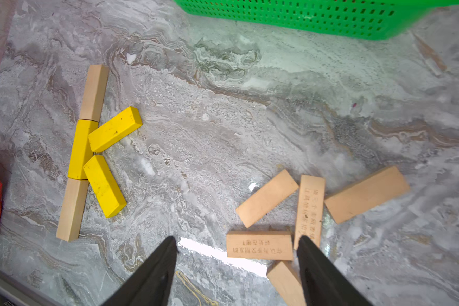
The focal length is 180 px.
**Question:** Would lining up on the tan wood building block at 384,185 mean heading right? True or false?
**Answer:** true

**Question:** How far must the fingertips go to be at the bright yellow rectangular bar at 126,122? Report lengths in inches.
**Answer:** approx. 9.9 inches

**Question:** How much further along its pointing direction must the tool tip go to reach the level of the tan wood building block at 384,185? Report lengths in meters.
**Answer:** approx. 0.077 meters

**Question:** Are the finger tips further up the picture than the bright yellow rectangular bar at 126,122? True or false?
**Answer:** false

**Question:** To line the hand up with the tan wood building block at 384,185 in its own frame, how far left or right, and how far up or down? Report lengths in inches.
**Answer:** 5.8 inches right, 0.8 inches down

